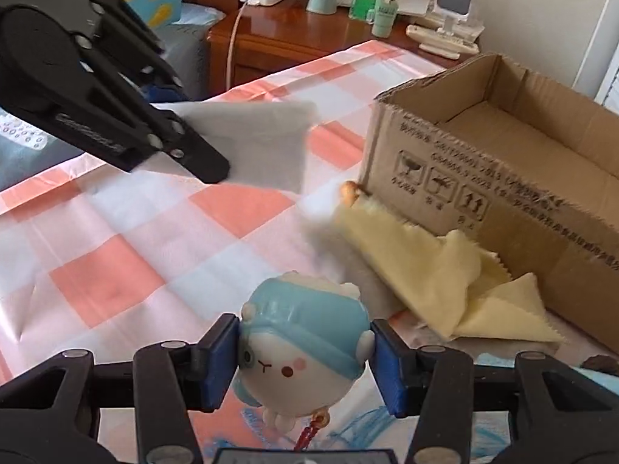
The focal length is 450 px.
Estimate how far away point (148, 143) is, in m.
0.172
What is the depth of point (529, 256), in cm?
26.4
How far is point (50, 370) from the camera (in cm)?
7.6
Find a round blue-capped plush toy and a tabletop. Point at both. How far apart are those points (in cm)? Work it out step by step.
Round blue-capped plush toy: pixel (298, 352), depth ≈ 12.4 cm
Tabletop: pixel (151, 243), depth ≈ 28.1 cm
Difference in the image plane ≈ 10.1 cm
Depth difference = 28.1 - 12.4 = 15.7 cm
Straight-line distance = sqrt(difference in the image plane^2 + depth difference^2) = sqrt(10.1^2 + 15.7^2) = 18.7 cm
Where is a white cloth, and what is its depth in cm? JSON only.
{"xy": [259, 145], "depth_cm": 21.7}
